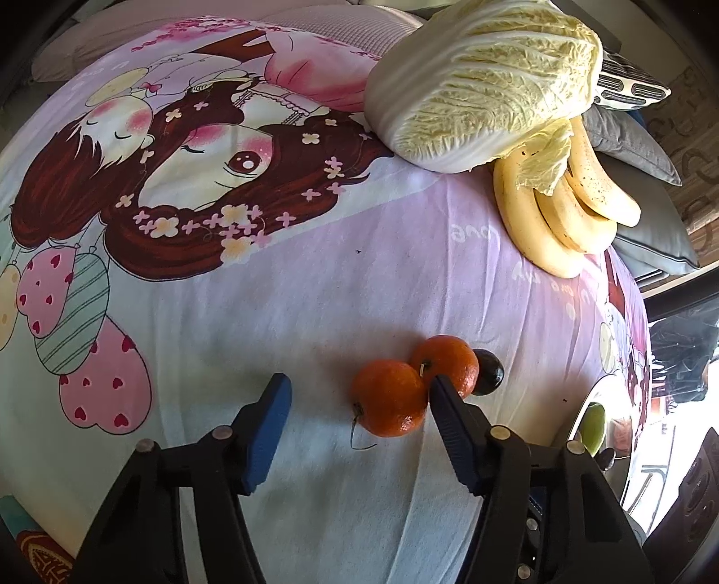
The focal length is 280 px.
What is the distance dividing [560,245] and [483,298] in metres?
0.11

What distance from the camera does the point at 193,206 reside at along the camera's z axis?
0.425ft

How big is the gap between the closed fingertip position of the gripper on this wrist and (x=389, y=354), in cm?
2.4

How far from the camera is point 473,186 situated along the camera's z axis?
203mm

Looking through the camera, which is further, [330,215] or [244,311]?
[330,215]

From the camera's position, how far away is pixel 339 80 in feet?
0.65

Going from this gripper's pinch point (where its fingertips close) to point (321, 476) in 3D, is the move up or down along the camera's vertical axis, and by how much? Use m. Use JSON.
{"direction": "down", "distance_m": 0.047}

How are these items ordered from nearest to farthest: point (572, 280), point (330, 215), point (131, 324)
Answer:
point (131, 324) < point (330, 215) < point (572, 280)

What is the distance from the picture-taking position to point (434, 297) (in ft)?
0.53

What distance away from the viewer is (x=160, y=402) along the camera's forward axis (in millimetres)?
100

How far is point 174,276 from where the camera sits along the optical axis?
0.12m

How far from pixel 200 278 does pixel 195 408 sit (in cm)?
6.4

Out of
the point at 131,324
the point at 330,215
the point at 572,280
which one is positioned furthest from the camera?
the point at 572,280

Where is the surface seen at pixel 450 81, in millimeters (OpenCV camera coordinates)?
(50, -123, 104)

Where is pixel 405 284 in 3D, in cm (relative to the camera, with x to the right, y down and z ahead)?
(2.7, -1.4, 15.6)

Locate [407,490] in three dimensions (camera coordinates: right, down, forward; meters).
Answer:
(0.027, 0.099, 0.126)

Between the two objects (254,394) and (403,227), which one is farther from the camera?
(403,227)

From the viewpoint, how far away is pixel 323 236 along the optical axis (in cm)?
14.8

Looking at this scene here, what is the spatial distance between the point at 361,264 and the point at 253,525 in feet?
0.50

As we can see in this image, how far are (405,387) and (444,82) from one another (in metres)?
0.16

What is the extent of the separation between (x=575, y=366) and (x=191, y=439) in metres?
0.30

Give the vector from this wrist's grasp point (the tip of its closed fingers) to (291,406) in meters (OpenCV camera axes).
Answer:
(-0.031, 0.011, -0.009)

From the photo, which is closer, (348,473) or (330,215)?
(348,473)

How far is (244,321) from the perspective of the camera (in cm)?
12.4

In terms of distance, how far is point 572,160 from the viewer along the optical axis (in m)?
0.14

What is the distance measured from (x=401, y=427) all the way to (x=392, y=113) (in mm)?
180

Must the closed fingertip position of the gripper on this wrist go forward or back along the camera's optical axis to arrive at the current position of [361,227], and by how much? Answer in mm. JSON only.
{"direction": "forward", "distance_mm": 27}
